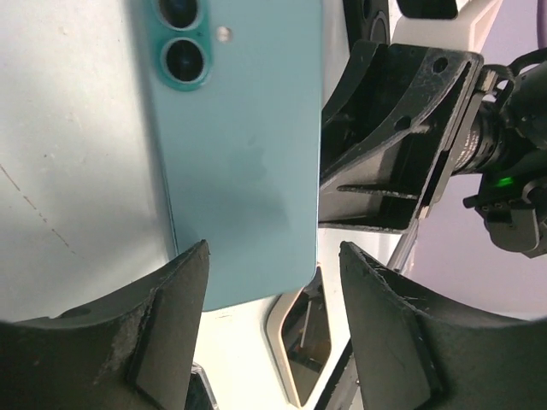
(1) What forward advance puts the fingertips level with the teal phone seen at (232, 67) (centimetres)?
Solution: 4.6cm in the pointing direction.
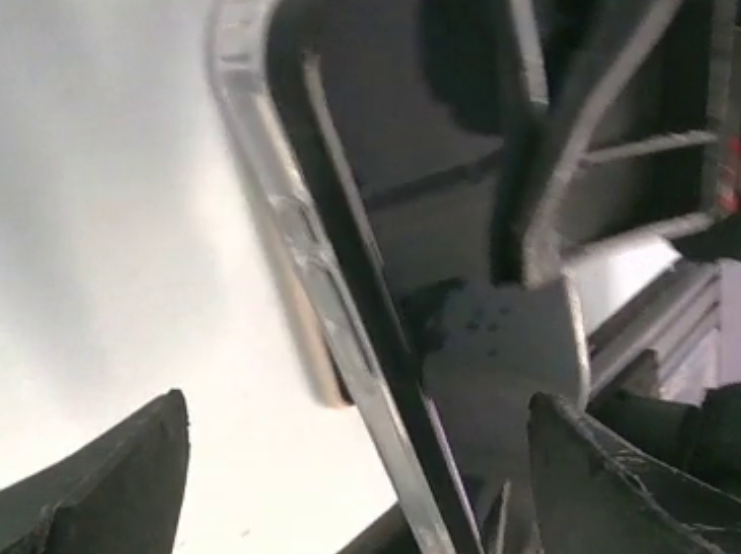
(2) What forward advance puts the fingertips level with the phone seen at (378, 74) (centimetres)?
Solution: 3.2cm in the pointing direction.
